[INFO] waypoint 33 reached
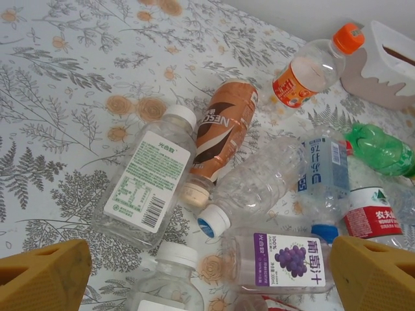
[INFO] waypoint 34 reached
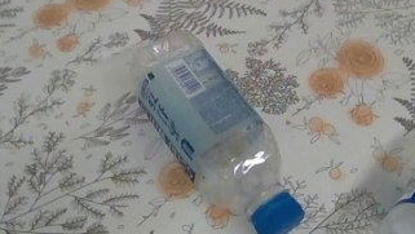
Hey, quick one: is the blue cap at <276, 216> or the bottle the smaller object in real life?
The blue cap
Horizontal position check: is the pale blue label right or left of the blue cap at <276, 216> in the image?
Left
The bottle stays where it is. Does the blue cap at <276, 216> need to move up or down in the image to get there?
Up
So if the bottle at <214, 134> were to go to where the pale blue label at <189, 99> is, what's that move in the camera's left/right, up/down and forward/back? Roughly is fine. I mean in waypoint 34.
2 cm left; 2 cm up; 1 cm forward
